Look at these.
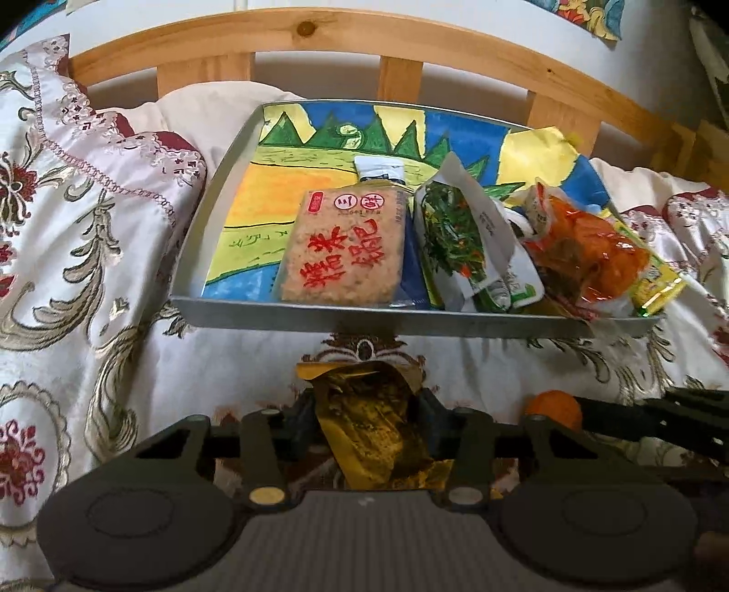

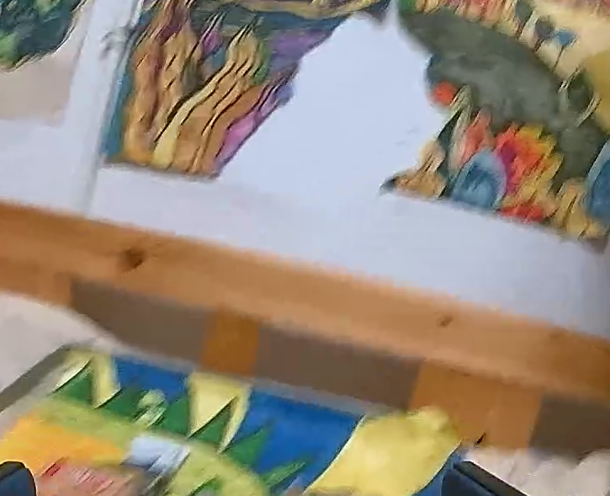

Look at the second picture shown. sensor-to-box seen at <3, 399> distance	456 mm
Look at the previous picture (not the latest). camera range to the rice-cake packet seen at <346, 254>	201 mm
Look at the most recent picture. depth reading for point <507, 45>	597 mm
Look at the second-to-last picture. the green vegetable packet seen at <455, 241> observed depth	192 mm
